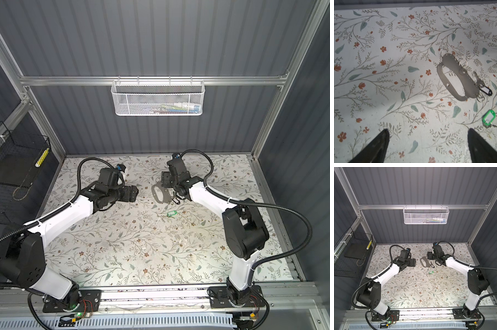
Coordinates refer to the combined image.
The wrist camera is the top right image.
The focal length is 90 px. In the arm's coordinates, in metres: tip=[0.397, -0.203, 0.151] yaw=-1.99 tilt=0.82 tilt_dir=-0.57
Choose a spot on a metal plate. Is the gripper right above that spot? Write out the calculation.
Metal plate: pixel (452, 78)
Spot straight below the gripper: (418, 124)
Error right in the image: about 0.098 m
Error up in the image: about 0.112 m
Image right, in the arm's axes = (cos(yaw), sin(yaw)) = (cos(-1.99), sin(-1.99)) = (-0.407, -0.913)
Image up, in the arm's axes = (-sin(yaw), cos(yaw)) = (0.913, -0.407)
Move = error right * image right + error up * image up = 0.098 * (-0.407, -0.913) + 0.112 * (0.913, -0.407) = (0.062, -0.135) m
New position = tip + move = (0.397, -0.203) + (0.062, -0.135) = (0.459, -0.338) m
Length of the move = sqrt(0.062^2 + (-0.135)^2) = 0.149 m
Lined up (within 0.02 m)? 0.149 >= 0.02, so no
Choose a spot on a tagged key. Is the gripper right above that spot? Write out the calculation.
Tagged key: pixel (479, 81)
Spot straight below the gripper: (418, 124)
Error right in the image: about 0.183 m
Error up in the image: about 0.109 m
Image right, in the arm's axes = (cos(yaw), sin(yaw)) = (cos(-1.99), sin(-1.99)) = (-0.407, -0.913)
Image up, in the arm's axes = (-sin(yaw), cos(yaw)) = (0.913, -0.407)
Move = error right * image right + error up * image up = 0.183 * (-0.407, -0.913) + 0.109 * (0.913, -0.407) = (0.025, -0.211) m
New position = tip + move = (0.397, -0.203) + (0.025, -0.211) = (0.422, -0.414) m
Length of the move = sqrt(0.025^2 + (-0.211)^2) = 0.212 m
Lined up (within 0.02 m)? 0.212 >= 0.02, so no
